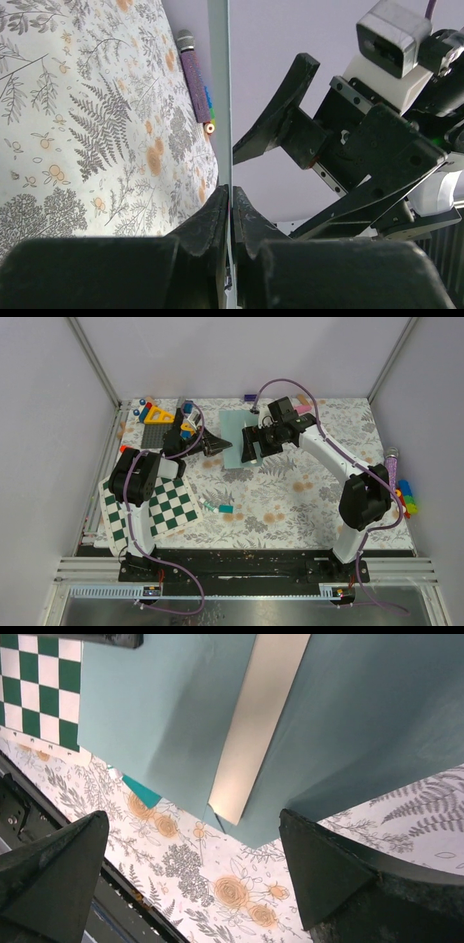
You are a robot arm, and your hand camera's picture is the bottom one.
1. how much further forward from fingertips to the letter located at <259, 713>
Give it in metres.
0.023 metres
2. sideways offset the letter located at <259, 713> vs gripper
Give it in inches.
right 1.1 inches
